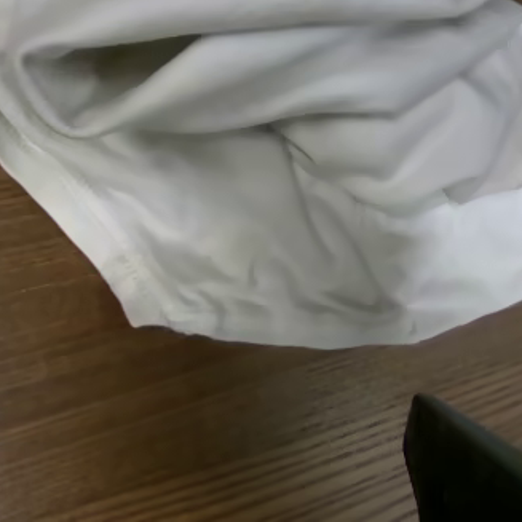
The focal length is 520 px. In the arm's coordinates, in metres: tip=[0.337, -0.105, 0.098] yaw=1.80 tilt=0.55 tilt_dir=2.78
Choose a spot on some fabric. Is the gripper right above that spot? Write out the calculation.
Fabric: at (332, 155)
Where the gripper would land: (107, 321)
Offset right in the image: about 0.092 m
Offset up in the image: about 0.068 m
Image right, in the arm's axes = (cos(yaw), sin(yaw)) = (cos(1.80), sin(1.80)) = (-0.227, 0.974)
Image up, in the arm's axes = (-sin(yaw), cos(yaw)) = (-0.974, -0.227)
Move = offset right * image right + offset up * image up = 0.092 * (-0.227, 0.974) + 0.068 * (-0.974, -0.227) = (-0.087, 0.074) m
New position = tip + move = (0.337, -0.105) + (-0.087, 0.074) = (0.250, -0.031) m
Length of the move = sqrt((-0.087)^2 + 0.074^2) = 0.114 m
Lined up (within 0.02 m)? 0.114 >= 0.02, so no
